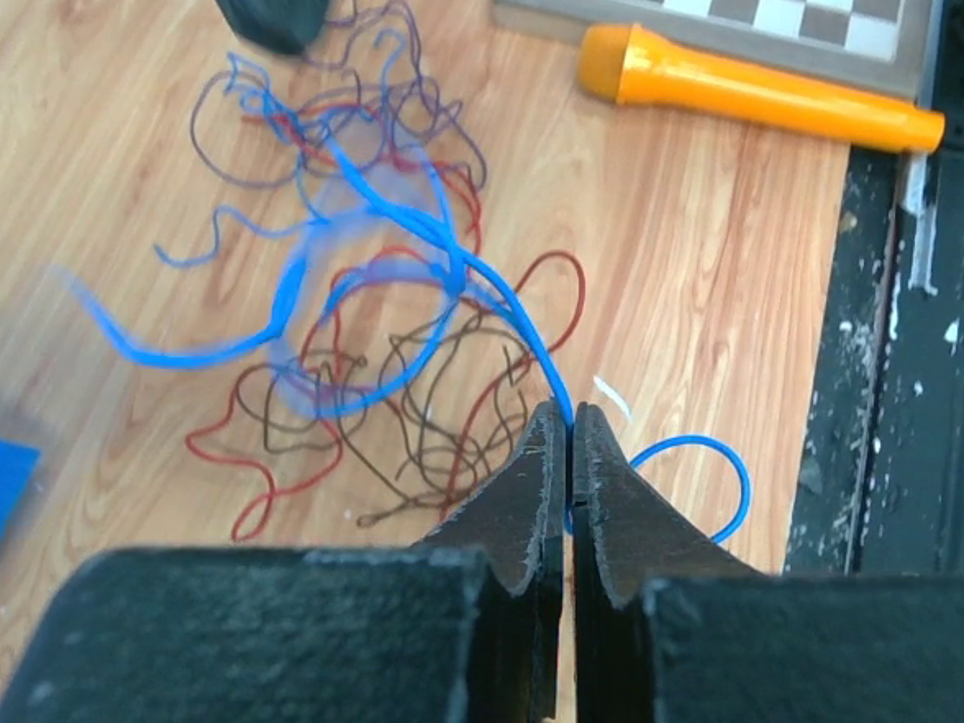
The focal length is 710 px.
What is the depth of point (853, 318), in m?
0.43
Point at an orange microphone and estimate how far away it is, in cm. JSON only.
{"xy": [638, 68], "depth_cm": 43.6}
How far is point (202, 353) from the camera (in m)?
0.42
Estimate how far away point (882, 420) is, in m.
0.41
